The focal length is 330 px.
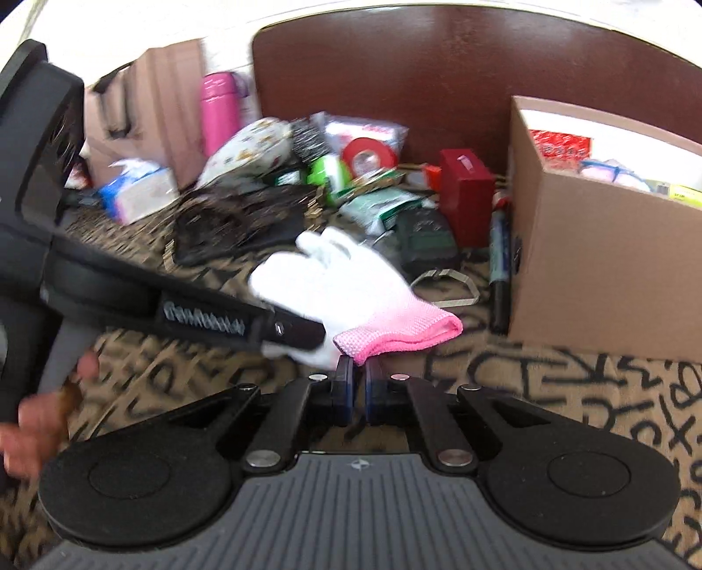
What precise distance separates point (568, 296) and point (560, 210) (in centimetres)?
5.6

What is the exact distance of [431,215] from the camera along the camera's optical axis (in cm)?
29.5

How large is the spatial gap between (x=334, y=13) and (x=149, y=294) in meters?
0.439

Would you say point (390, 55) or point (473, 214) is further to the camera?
point (390, 55)

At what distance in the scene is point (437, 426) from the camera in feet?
0.224

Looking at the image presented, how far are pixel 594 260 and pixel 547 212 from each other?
0.040 m

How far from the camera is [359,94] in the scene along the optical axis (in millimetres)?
385

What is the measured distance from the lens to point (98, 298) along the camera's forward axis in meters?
0.068

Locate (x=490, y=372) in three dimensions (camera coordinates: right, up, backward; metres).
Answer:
(0.077, -0.051, -0.179)

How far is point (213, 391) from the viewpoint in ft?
0.589

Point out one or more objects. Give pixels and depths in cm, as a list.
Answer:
- tissue pack (136, 193): 39.9 cm
- pink cuff (395, 329): 15.4 cm

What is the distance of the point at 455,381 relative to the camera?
176 mm

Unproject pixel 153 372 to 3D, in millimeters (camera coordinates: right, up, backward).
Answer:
(-147, -61, -193)

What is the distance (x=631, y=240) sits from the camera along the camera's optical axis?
0.122 m

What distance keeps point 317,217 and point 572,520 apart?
11.99 inches

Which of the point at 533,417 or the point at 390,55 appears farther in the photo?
the point at 390,55

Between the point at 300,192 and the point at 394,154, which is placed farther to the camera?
the point at 394,154

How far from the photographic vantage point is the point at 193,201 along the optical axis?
12.12 inches
